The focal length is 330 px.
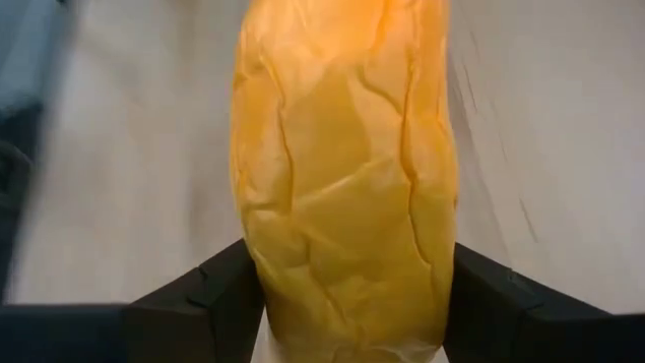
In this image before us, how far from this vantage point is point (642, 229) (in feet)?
0.512

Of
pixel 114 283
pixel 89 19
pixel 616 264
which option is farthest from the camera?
pixel 89 19

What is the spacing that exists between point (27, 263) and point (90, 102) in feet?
0.470

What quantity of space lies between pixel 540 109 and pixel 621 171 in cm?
4.9

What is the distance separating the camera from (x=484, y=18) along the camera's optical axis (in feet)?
0.718

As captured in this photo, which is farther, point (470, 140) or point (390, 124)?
point (470, 140)

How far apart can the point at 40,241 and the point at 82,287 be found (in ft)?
0.209

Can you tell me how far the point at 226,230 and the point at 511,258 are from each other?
0.165 m

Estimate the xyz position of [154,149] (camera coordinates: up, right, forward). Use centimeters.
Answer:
(2.4, -13.0, 25.4)

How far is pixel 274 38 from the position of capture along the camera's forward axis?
0.062m

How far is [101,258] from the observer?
23.1cm

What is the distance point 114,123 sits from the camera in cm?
27.6

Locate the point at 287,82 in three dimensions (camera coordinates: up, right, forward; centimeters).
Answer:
(1.8, -0.6, 5.9)

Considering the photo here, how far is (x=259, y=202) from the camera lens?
0.201 feet

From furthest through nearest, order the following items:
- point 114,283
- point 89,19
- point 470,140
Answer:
point 89,19 → point 114,283 → point 470,140

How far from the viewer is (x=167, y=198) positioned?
234 mm

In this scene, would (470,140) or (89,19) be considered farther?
(89,19)

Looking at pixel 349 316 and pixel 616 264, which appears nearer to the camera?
pixel 349 316

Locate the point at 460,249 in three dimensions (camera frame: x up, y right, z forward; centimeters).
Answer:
(-1.8, 3.7, 8.8)

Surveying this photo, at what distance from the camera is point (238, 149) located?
0.064m

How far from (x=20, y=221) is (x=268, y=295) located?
0.295m

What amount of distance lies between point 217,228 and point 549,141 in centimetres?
20.2

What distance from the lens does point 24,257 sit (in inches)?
9.83
